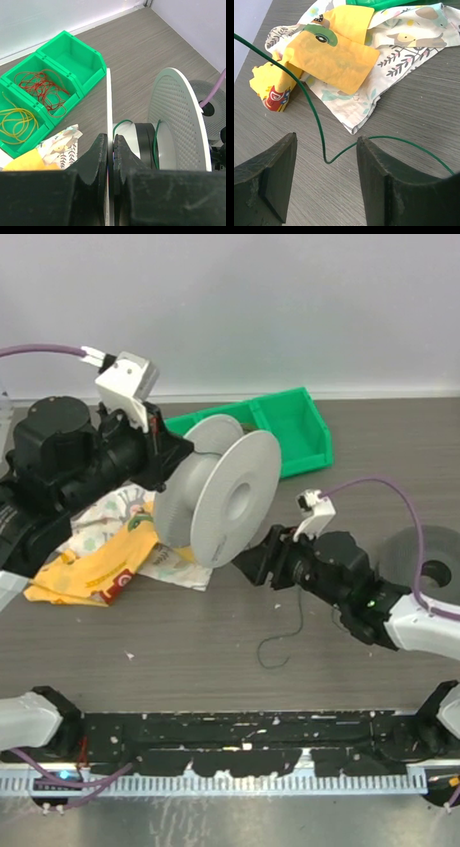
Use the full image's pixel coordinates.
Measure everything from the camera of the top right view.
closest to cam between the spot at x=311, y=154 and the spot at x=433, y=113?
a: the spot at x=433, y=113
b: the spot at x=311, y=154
a
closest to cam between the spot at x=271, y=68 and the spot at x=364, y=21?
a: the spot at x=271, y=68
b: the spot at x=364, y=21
b
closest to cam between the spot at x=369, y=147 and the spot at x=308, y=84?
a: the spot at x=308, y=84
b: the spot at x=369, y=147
b
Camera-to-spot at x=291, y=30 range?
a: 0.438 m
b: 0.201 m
a
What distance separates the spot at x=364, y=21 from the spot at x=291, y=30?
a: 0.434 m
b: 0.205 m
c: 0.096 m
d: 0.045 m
b
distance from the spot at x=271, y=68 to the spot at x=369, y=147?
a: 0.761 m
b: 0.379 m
b
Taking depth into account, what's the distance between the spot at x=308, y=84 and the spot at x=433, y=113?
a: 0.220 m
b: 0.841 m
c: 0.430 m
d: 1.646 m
a
